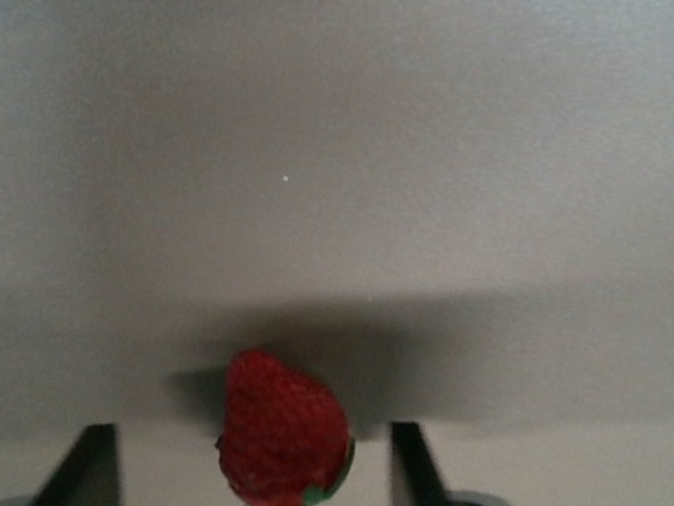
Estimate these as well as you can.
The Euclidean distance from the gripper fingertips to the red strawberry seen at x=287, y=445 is 0.024 m.
